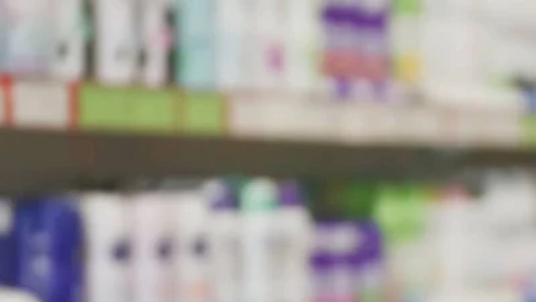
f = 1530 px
What's the grasp width for the white price tag at pixel (x=40, y=105)?
=> 0.06 m.
Can you tell how far the white bottle at pixel (x=152, y=281) is from the camera?
=> 1.62 m.
